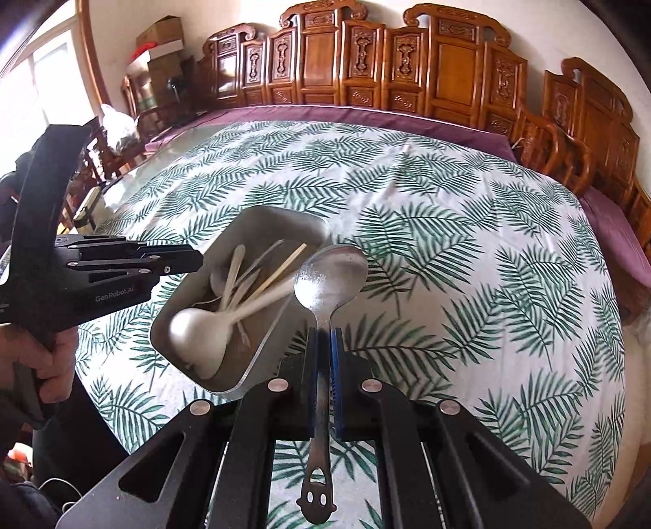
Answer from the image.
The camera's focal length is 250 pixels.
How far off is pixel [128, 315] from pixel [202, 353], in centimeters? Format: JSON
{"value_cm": 18.0}
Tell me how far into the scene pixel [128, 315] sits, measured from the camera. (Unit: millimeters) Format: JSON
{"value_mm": 278}
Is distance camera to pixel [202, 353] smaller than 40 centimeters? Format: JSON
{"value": true}
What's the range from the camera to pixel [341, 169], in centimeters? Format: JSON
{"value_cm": 44.1}
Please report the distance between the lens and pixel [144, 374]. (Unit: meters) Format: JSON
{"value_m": 0.225}
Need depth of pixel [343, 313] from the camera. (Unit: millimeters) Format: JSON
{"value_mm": 262}
